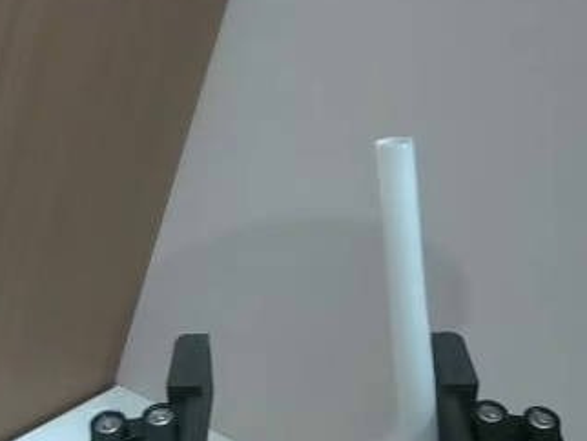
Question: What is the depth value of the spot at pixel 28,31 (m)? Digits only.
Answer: 0.511

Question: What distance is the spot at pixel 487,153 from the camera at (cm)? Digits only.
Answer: 62.7

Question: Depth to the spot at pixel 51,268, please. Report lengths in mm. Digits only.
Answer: 656

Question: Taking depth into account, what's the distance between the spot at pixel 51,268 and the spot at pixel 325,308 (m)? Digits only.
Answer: 0.263

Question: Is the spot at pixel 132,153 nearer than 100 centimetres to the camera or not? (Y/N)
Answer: Y

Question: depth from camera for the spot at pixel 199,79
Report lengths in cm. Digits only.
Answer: 76.2

